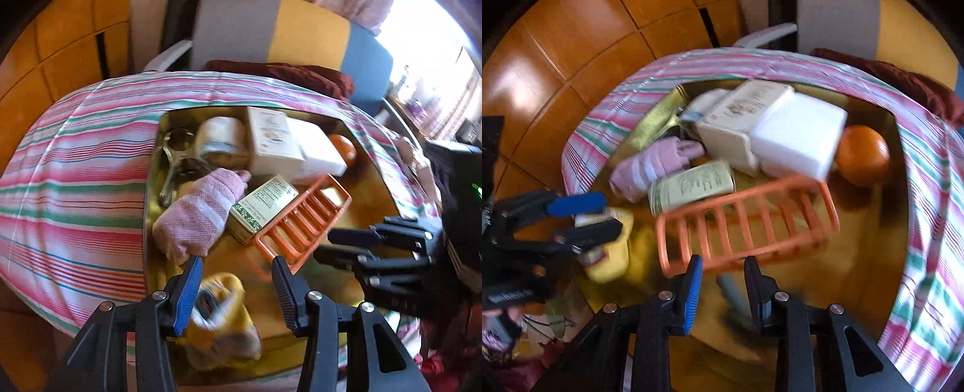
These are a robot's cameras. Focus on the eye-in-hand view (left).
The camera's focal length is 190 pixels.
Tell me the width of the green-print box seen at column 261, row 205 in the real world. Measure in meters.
about 0.031m

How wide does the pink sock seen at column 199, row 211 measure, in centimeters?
about 4.3cm

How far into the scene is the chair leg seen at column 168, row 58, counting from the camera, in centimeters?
about 44.1cm

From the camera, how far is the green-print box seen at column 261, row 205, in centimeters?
about 16.1cm

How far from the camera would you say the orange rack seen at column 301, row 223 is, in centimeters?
about 16.8cm

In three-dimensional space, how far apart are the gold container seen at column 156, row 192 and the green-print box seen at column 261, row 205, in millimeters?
about 97mm

